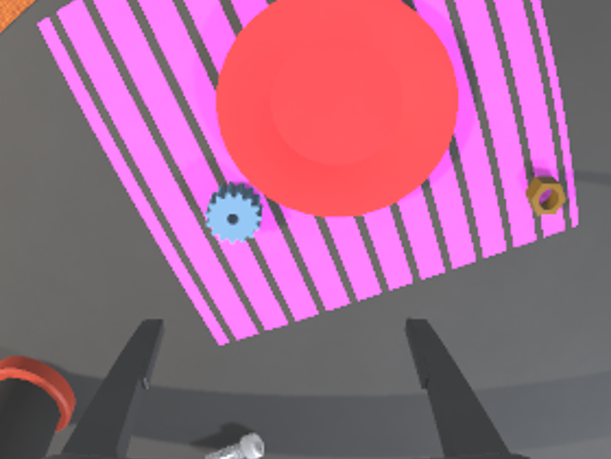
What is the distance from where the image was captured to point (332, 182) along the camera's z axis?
34.3cm

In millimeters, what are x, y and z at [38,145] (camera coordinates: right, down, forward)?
(-189, -63, 330)

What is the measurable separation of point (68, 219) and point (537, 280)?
375mm

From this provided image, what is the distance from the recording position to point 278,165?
1.100 ft

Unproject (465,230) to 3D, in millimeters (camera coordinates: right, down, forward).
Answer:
(120, -1, 373)

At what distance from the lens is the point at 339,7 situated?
0.288 metres

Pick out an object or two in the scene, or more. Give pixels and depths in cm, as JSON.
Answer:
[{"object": "nut", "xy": [548, 202], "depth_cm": 35.9}, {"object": "plate", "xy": [337, 101], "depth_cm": 32.3}, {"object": "gear", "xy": [234, 204], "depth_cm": 33.6}, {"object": "bolt", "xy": [234, 451], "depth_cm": 45.8}]

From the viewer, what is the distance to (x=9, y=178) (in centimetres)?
34.0

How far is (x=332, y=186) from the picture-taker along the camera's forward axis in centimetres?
34.3

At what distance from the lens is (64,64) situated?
12.03 inches

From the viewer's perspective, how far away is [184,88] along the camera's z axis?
0.319 m

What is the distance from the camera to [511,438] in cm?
49.0
